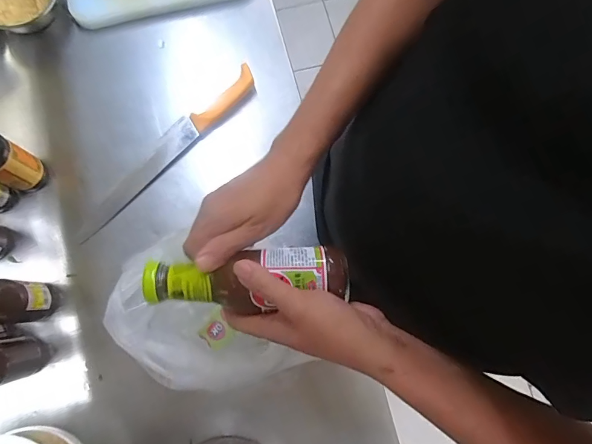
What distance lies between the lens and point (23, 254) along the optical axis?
0.604 m

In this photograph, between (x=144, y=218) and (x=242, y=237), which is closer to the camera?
(x=242, y=237)

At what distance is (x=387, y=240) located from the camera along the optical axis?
41.3cm

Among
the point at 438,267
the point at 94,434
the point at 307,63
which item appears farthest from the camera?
the point at 307,63

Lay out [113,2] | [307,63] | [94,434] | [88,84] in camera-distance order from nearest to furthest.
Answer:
[94,434] → [88,84] → [113,2] → [307,63]

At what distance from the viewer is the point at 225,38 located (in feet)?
2.321

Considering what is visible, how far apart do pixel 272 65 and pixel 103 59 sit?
0.994 ft

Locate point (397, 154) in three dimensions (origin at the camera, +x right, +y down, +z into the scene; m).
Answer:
(0.101, -0.069, 0.408)

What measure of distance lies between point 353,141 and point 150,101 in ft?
1.414

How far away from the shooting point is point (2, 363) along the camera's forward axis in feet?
1.582

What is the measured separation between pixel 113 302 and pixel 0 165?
27.0 centimetres

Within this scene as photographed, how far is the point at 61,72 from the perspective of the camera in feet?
2.132

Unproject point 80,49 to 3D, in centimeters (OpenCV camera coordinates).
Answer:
(-38.7, -30.8, 66.4)

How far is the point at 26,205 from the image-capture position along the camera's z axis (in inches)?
24.29

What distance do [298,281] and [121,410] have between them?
0.411m

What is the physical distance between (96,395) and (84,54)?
0.574 m

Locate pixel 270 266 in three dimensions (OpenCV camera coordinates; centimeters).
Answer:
(-2.4, 3.9, 34.9)

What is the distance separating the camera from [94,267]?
0.601m

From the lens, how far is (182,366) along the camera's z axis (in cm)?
44.9

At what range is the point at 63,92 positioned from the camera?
641 millimetres

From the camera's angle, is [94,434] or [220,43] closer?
[94,434]

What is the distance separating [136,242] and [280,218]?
36.6 cm

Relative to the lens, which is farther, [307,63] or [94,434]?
[307,63]
